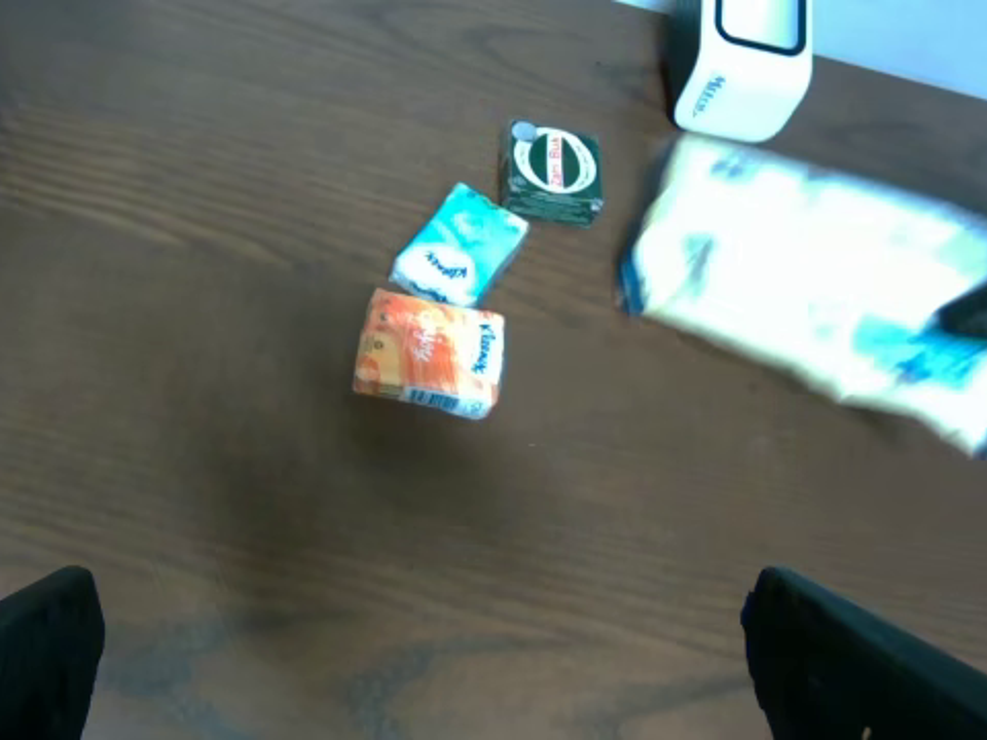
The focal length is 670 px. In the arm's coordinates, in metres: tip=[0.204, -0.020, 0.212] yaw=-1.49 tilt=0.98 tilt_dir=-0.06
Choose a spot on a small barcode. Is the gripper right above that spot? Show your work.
Small barcode: pixel (443, 401)
Spot straight below the gripper: (309, 694)
Offset right in the picture ≈ 0.056 m
Offset up in the picture ≈ 0.138 m
Picture right, in the arm's axes = (cos(yaw), sin(yaw)) = (cos(-1.49), sin(-1.49)) = (0.081, -0.997)
Picture up, in the arm's axes = (-sin(yaw), cos(yaw)) = (0.997, 0.081)
Move = offset right * picture right + offset up * picture up = 0.056 * (0.081, -0.997) + 0.138 * (0.997, 0.081) = (0.142, -0.045) m
Goal = tip + move = (0.204, -0.020) + (0.142, -0.045) = (0.346, -0.065) m
Distance to move = sqrt(0.142^2 + (-0.045)^2) = 0.149 m
Lined up (within 0.02 m)? 0.149 >= 0.02, so no
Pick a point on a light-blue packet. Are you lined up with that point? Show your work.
Light-blue packet: pixel (457, 255)
Spot straight below the gripper: (309, 694)
Offset right in the picture ≈ 0.060 m
Offset up in the picture ≈ 0.218 m
Picture right, in the arm's axes = (cos(yaw), sin(yaw)) = (cos(-1.49), sin(-1.49)) = (0.081, -0.997)
Picture up, in the arm's axes = (-sin(yaw), cos(yaw)) = (0.997, 0.081)
Move = offset right * picture right + offset up * picture up = 0.060 * (0.081, -0.997) + 0.218 * (0.997, 0.081) = (0.222, -0.042) m
Goal = tip + move = (0.204, -0.020) + (0.222, -0.042) = (0.426, -0.062) m
Distance to move = sqrt(0.222^2 + (-0.042)^2) = 0.226 m
Lined up (within 0.02 m)? 0.226 >= 0.02, so no
